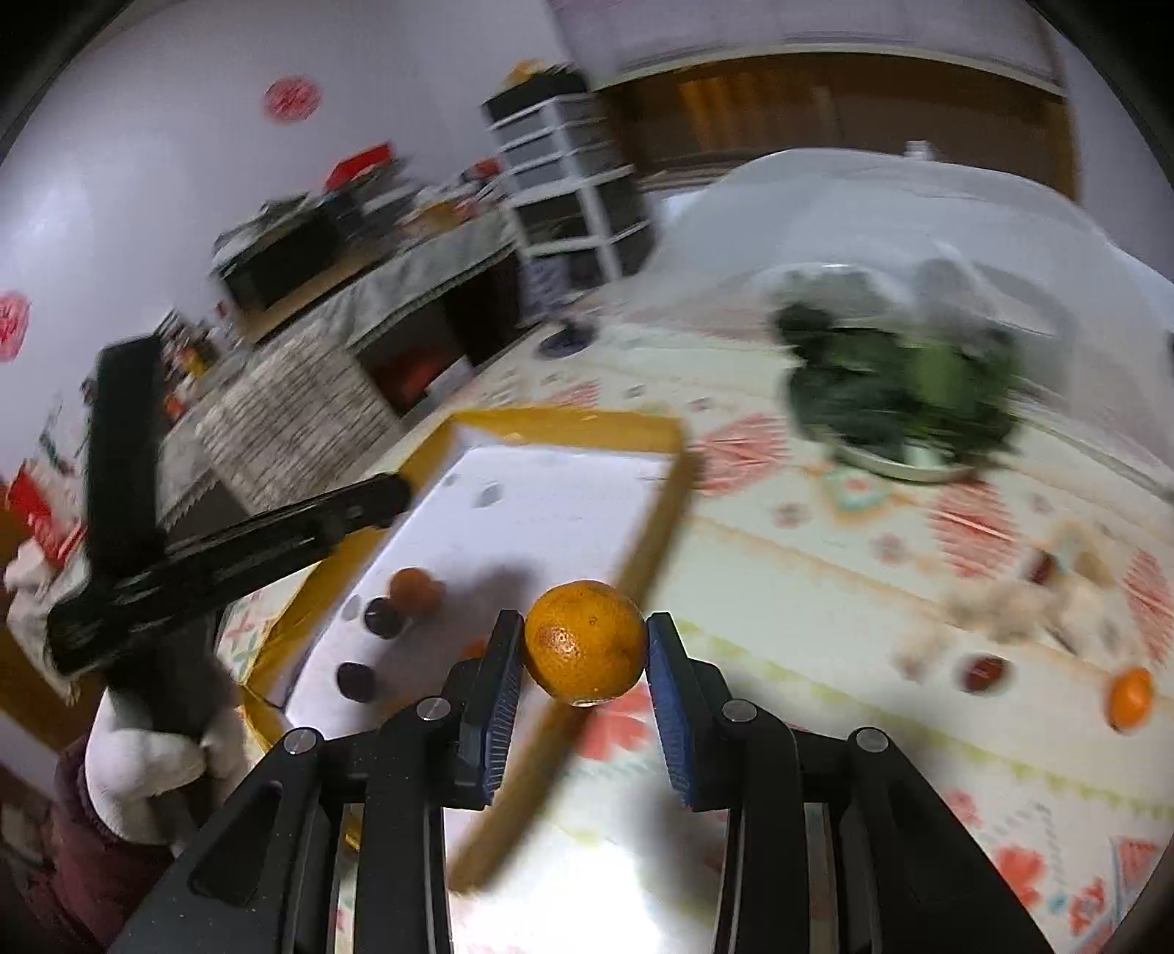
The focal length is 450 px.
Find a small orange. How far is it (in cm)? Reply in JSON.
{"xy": [413, 591], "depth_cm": 27.6}
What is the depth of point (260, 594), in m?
0.374
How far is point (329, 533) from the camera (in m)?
0.141
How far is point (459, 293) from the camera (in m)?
1.664
